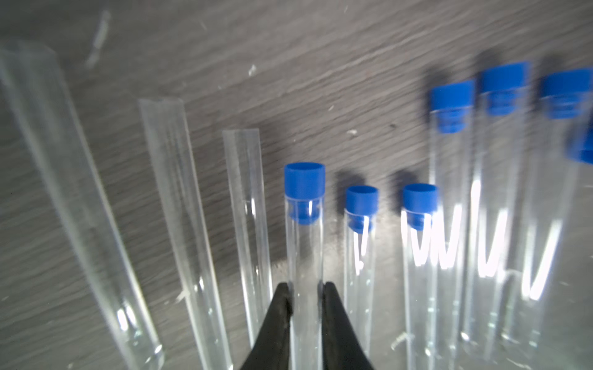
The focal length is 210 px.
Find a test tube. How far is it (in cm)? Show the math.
Location: (112, 275)
Edge pixels: (58, 215), (106, 198)
Apparent size = √((106 - 58)² + (215 - 198)²) = 51 px
Actual size ≈ 2.3 cm
Depth = focal length · actual size / apparent size = 210 · 2.3 / 51 = 9.5 cm
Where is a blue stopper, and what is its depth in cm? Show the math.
Location: (452, 98)
Edge pixels: (450, 84), (459, 131)
Apparent size = √((459 - 450)² + (131 - 84)²) = 48 px
Actual size ≈ 2.0 cm
Depth = focal length · actual size / apparent size = 210 · 2.0 / 48 = 8.8 cm
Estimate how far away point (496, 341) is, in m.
0.14
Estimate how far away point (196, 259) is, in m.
0.11
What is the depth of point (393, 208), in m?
0.11
